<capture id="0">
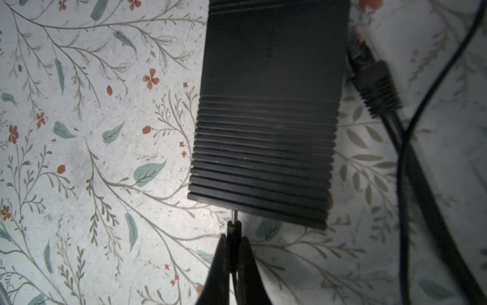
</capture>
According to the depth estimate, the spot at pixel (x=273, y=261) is 10 cm from the camera.
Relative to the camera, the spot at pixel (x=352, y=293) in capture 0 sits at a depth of 9 cm.
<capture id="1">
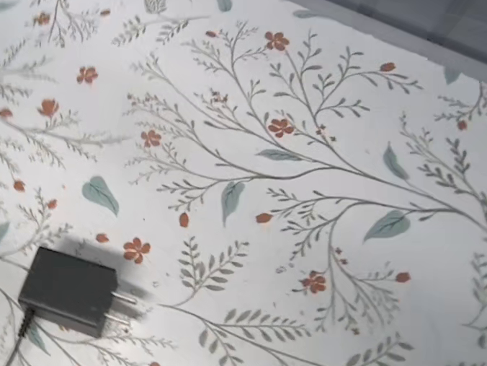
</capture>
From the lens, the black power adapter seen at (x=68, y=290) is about 25 cm away.
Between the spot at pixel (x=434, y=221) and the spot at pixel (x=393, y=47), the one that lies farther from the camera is the spot at pixel (x=393, y=47).
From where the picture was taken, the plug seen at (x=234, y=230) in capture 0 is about 9 cm away.
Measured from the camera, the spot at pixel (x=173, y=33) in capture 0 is 12 cm away.
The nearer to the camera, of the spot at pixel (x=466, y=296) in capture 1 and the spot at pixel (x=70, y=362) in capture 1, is the spot at pixel (x=70, y=362) in capture 1.
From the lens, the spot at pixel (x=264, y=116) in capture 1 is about 37 cm away.
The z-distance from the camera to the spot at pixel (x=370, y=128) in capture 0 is 9 cm.
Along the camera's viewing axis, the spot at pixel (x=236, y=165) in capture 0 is 8 cm out.
